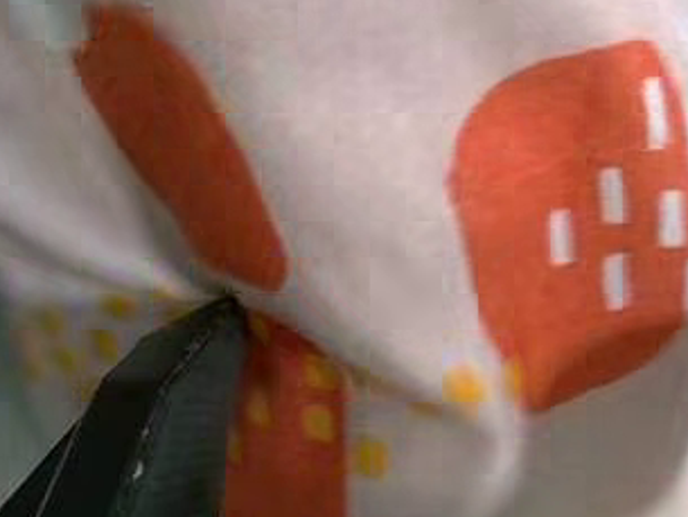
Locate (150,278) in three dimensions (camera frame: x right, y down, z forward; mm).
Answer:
(-20, 2, 101)

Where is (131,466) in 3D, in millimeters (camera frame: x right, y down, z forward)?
(-17, 17, 79)

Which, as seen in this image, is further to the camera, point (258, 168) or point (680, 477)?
point (680, 477)

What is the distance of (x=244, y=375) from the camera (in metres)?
0.104

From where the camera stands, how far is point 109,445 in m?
0.081

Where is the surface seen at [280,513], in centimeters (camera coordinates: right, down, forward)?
(-0.7, 3.0, 11.3)

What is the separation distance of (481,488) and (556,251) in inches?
1.26

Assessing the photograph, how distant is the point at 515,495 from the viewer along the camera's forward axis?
117mm

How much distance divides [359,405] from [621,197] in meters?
0.037

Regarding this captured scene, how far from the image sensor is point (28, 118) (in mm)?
92

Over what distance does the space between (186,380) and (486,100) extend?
39mm

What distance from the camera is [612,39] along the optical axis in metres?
0.095

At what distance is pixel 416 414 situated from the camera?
10.7 cm

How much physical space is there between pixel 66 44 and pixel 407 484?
6.1 cm

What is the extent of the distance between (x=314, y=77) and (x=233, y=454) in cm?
4.9

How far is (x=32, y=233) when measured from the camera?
9.9cm

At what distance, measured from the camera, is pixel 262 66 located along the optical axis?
8.0 cm

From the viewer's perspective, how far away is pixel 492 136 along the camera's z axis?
9.2 cm

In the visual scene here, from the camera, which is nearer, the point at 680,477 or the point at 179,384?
the point at 179,384
